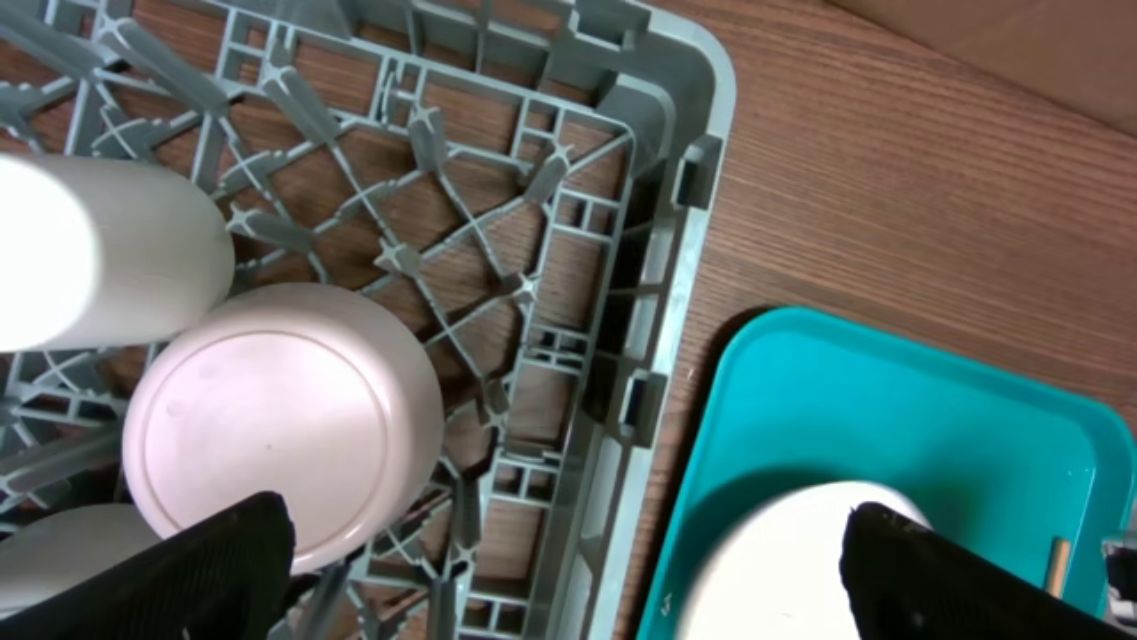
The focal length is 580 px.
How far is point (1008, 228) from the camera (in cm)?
37.1
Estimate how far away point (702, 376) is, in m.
0.334
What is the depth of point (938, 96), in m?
0.359
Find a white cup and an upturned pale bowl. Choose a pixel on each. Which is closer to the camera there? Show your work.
White cup: at (89, 249), depth ≈ 16.7 cm
Upturned pale bowl: at (285, 427), depth ≈ 20.4 cm
Depths: 16.7 < 20.4
Closer: white cup
